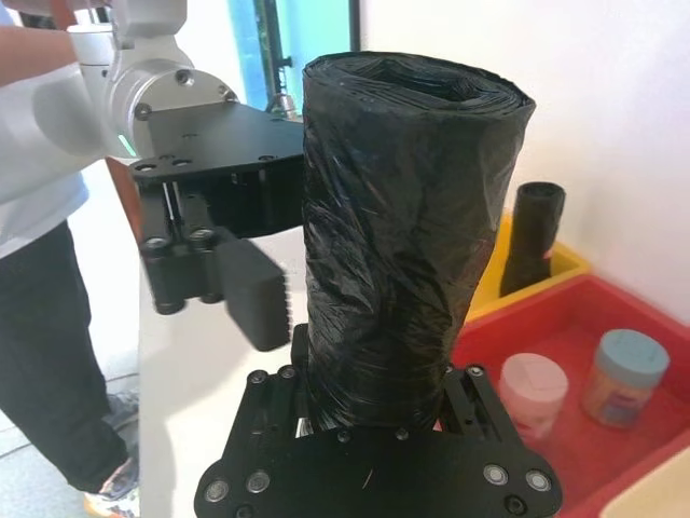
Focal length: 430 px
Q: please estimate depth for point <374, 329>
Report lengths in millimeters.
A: Maybe 106 mm.
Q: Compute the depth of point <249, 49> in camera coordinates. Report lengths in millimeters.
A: Looks like 2264 mm.
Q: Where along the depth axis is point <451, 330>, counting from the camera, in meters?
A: Maybe 0.110 m.
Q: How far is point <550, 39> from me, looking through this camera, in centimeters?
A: About 44.8 cm from the camera.
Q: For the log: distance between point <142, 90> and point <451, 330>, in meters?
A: Roughly 0.173 m.
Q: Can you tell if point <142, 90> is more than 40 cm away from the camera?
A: no
